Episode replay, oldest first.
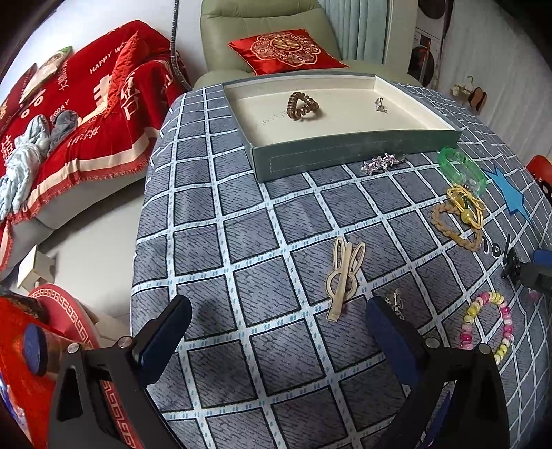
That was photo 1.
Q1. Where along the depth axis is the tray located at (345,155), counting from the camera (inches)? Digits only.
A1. 6.8

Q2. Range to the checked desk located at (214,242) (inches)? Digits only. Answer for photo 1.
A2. 5.7

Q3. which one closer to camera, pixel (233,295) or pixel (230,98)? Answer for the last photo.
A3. pixel (233,295)

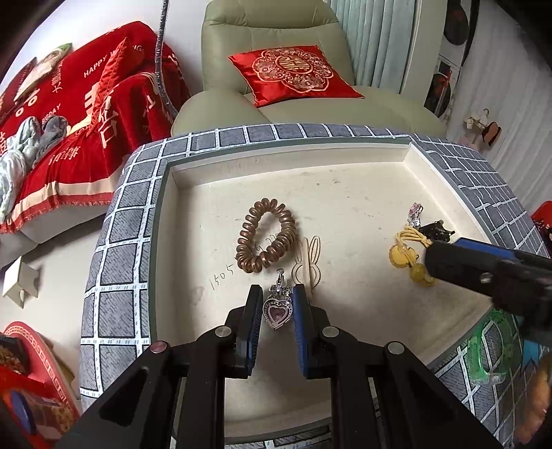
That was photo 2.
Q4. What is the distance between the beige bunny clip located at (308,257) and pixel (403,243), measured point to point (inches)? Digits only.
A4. 3.0

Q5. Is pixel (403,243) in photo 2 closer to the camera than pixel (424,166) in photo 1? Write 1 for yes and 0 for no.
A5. 1

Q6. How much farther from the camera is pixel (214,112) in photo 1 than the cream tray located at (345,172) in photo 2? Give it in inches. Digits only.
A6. 1.6

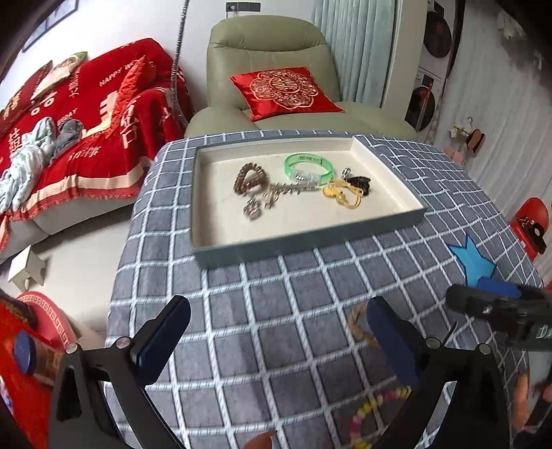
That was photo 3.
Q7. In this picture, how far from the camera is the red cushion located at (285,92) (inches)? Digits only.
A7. 30.1

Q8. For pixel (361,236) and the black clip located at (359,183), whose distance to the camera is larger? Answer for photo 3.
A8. black clip located at (359,183)

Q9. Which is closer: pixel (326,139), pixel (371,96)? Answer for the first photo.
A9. pixel (326,139)

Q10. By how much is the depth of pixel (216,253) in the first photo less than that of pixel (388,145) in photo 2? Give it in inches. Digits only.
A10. 3.0

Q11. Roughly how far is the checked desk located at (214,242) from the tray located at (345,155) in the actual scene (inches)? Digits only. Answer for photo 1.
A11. 5.2

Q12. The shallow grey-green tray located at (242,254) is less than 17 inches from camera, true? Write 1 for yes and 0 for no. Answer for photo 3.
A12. 1

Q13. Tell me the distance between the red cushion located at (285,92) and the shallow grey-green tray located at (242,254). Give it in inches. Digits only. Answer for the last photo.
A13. 33.6

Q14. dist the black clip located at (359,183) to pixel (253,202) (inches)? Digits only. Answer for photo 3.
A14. 5.9

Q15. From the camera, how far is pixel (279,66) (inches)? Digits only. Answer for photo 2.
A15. 23.2

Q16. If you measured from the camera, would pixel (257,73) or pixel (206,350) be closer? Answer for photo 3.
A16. pixel (206,350)

